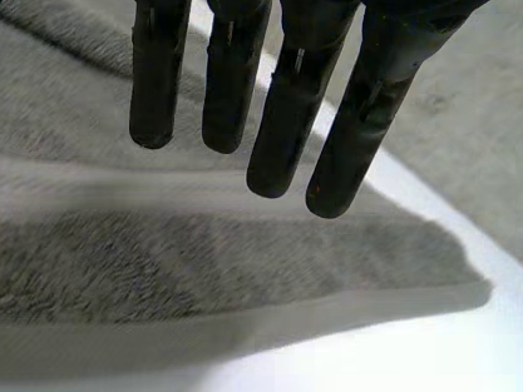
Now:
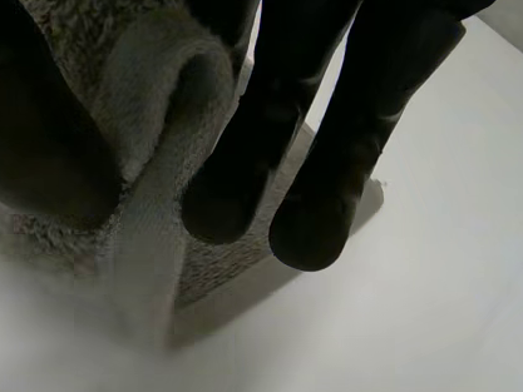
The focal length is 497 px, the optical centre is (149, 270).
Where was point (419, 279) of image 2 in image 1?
out of view
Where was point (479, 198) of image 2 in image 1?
out of view
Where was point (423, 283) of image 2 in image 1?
out of view
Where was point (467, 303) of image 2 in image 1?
out of view
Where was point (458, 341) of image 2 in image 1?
out of view
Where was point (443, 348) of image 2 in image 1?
out of view
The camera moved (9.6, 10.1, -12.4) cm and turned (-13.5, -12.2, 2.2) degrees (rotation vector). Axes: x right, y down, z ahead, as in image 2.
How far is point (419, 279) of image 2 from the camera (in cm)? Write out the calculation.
In image 1: out of view, so can't triangulate
Estimated depth ≈ 29.9 cm
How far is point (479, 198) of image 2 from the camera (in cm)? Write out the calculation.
In image 1: out of view, so can't triangulate
Estimated depth ≈ 36.8 cm
